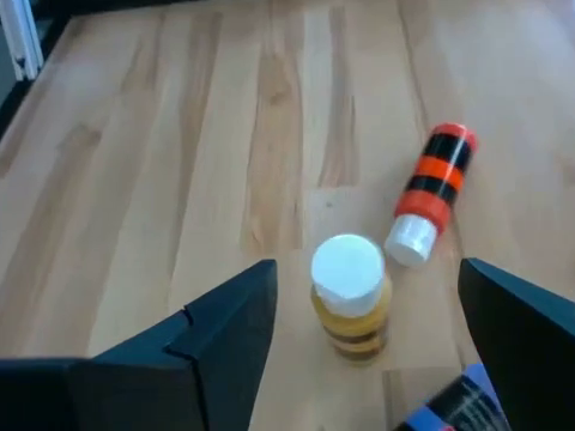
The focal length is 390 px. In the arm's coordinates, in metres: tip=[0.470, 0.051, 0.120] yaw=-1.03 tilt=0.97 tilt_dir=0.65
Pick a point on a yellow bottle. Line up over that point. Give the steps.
Yellow bottle: at (351, 283)
Spot straight below the gripper: (393, 375)
Error right in the image ~ -0.011 m
Error up in the image ~ 0.013 m
Image right, in the arm's axes = (cos(yaw), sin(yaw)) = (cos(-1.03), sin(-1.03)) = (0.515, -0.857)
Image up, in the arm's axes = (-sin(yaw), cos(yaw)) = (0.857, 0.515)
Move = error right * image right + error up * image up = -0.011 * (0.515, -0.857) + 0.013 * (0.857, 0.515) = (0.005, 0.016) m
New position = tip + move = (0.470, 0.051) + (0.005, 0.016) = (0.475, 0.067) m
Length of the move = sqrt(0.005**2 + 0.016**2) = 0.017 m
Already lined up (within 0.02 m)? 0.017 < 0.02, so yes
